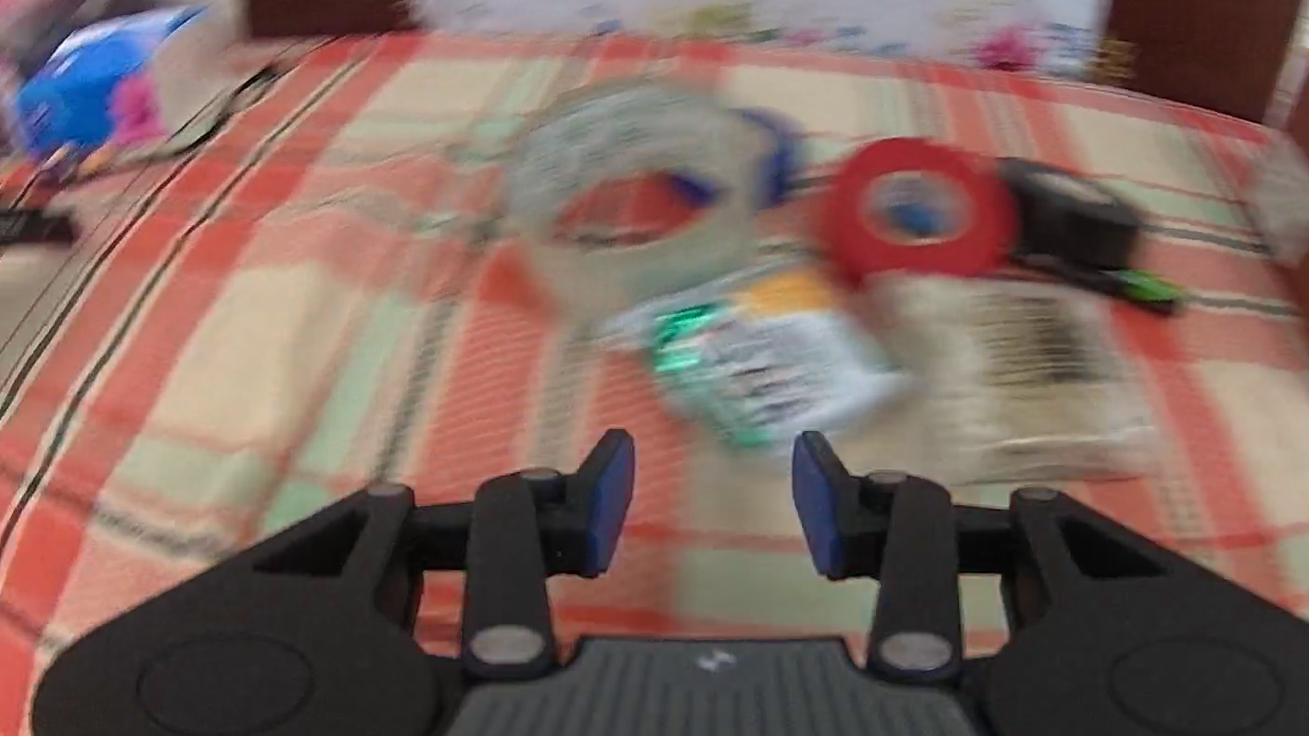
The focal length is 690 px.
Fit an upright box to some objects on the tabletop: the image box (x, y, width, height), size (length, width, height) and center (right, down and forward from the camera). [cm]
clear plastic packet: [603, 259, 304, 193]; [6.2, 6.1, 2.7]; [2.8, 0.0, 19.8] cm

